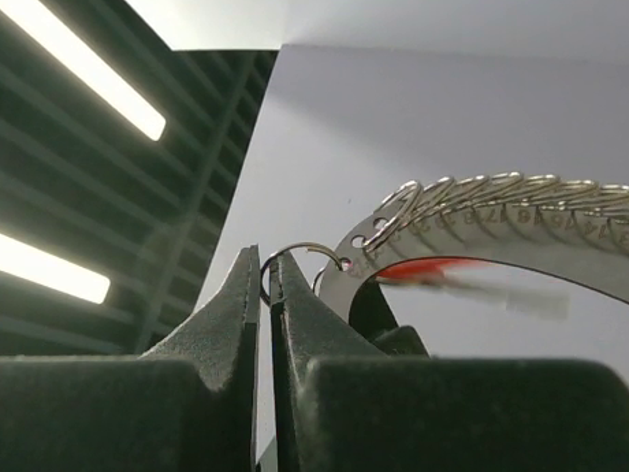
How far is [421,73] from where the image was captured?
2.950 feet

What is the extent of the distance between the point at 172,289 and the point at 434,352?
204.6 cm

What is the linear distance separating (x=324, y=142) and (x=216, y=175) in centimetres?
188.4

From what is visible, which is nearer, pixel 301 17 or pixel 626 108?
pixel 626 108

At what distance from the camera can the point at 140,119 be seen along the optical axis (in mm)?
2122

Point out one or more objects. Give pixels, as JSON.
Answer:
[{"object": "keyring", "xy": [512, 216]}]

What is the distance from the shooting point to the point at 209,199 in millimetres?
2727

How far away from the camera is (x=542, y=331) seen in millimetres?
738

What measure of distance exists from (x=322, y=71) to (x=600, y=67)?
44.1 centimetres

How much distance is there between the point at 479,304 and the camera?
2.539 ft

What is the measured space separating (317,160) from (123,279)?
1635mm

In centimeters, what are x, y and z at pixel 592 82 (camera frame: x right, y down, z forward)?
(41.1, -22.8, 81.1)

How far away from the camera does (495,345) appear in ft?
2.466

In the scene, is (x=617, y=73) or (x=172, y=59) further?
(x=172, y=59)

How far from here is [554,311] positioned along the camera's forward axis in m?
0.740

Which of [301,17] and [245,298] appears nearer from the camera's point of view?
[245,298]

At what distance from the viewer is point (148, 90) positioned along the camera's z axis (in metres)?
2.156

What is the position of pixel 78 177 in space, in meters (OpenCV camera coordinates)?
(-0.881, -0.219, 1.933)
